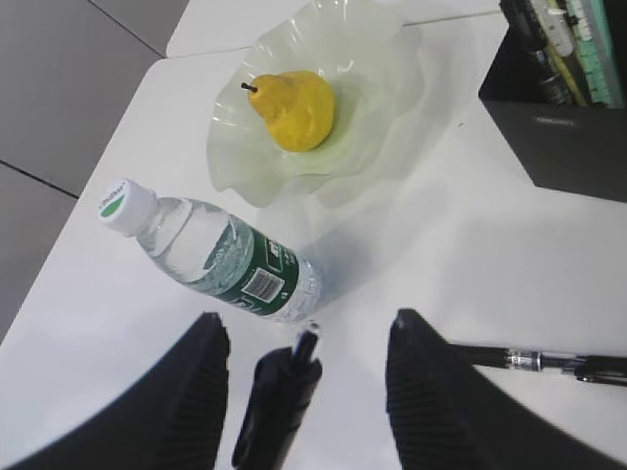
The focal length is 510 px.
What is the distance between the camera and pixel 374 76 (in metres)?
0.47

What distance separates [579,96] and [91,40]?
46.21 inches

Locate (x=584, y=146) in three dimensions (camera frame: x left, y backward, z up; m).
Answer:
(-0.138, -0.263, 0.045)

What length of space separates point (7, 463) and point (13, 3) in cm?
91.6

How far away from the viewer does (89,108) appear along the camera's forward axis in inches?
47.51

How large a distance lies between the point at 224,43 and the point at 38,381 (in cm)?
49.5

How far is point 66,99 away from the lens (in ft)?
3.83

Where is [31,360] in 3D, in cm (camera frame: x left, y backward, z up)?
(36.3, -67.0, -16.2)

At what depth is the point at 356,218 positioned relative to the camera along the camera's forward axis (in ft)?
1.40

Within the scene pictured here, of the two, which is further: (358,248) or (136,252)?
(136,252)

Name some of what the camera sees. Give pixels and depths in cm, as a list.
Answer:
- pen holder (573,124): 24.8 cm
- ruler (554,22): 27.1 cm
- pear (293,111): 44.6 cm

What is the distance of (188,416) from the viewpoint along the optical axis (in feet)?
0.28

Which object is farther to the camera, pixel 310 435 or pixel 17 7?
pixel 17 7

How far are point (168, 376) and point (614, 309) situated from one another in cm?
27.6

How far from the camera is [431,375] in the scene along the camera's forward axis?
8.8 centimetres

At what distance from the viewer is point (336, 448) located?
35.7 cm

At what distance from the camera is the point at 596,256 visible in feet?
1.00

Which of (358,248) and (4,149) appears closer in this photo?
(358,248)
